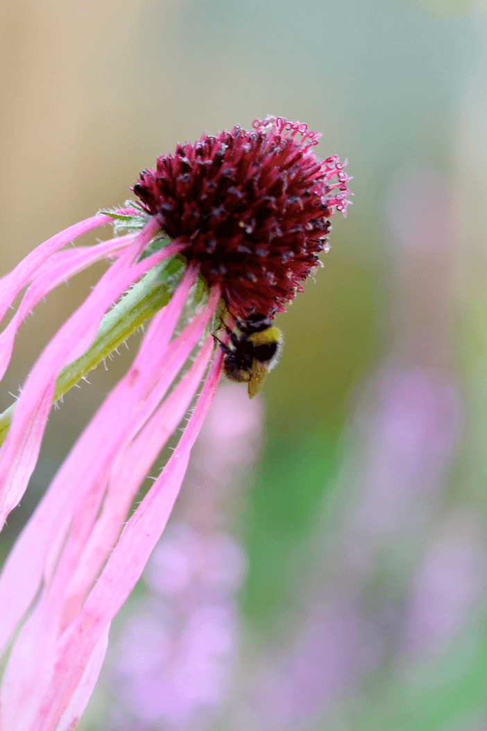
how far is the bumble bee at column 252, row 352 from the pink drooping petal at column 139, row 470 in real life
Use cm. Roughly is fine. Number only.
4

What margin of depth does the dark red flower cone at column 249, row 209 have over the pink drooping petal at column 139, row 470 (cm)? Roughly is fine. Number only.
2

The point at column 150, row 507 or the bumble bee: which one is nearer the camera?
point at column 150, row 507

